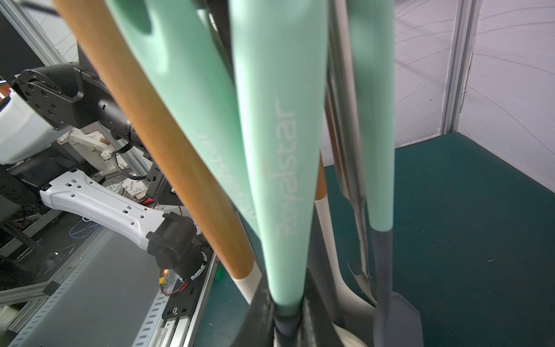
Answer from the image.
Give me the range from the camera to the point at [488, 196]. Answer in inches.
16.6 in.
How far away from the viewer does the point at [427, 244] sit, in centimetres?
38.0 cm.
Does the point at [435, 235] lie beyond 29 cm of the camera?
Yes.
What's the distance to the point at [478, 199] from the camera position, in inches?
16.6 in.
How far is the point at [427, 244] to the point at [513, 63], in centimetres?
40.2 cm.
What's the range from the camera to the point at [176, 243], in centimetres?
38.3 cm.
